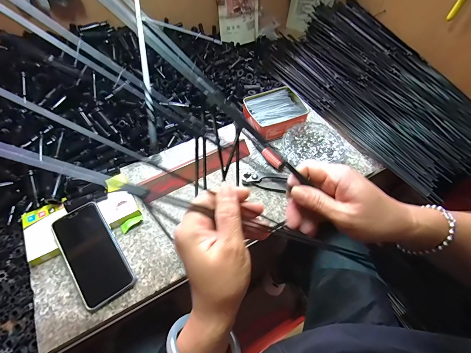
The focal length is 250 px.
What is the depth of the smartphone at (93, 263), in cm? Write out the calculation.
Edges: (70, 212), (113, 298)
True span parallel to the image plane ≈ 15.3 cm
Span in the image = √((113 - 70)² + (298 - 212)²) = 96 px
Depth = focal length · true span / span in the image = 250 · 15.3 / 96 = 39.8 cm
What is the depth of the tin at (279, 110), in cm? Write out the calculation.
Edges: (251, 125), (297, 94)
True span parallel to the image plane ≈ 12.2 cm
Span in the image = √((297 - 251)² + (125 - 94)²) = 55 px
Depth = focal length · true span / span in the image = 250 · 12.2 / 55 = 55.5 cm
